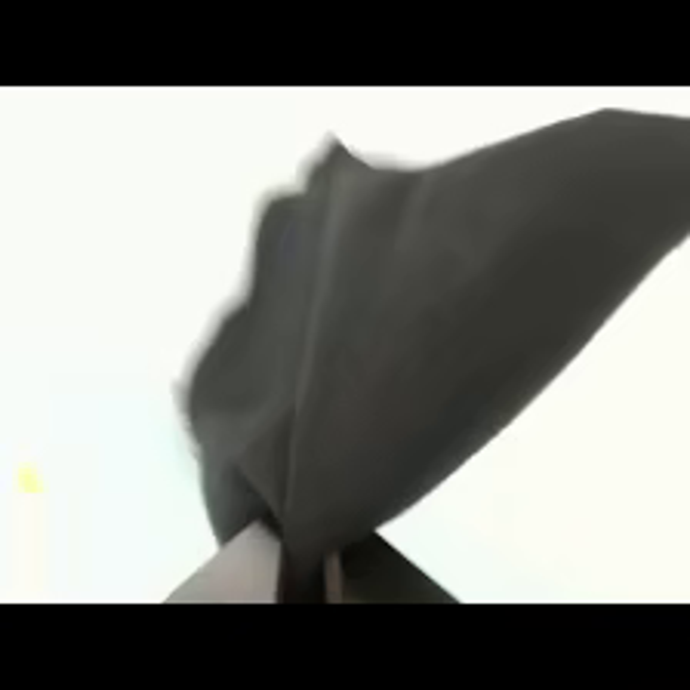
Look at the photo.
Which is nearer to the camera, would you say: the spot at column 60, row 571 or the spot at column 509, row 445?
=> The spot at column 509, row 445.
Which is nearer to the camera, would you say: the spot at column 663, row 414 or the spot at column 383, row 137?
=> The spot at column 663, row 414.
Which is nearer to the camera, would you say: the spot at column 56, row 488 or the spot at column 580, row 380?
=> The spot at column 580, row 380.
How far off is the spot at column 75, row 288 from whoever took this picture, in cm?
=> 53.8 cm.
What is the Euclidean distance between the spot at column 60, row 571 and the spot at column 580, row 380, in cm?
=> 40.9 cm.
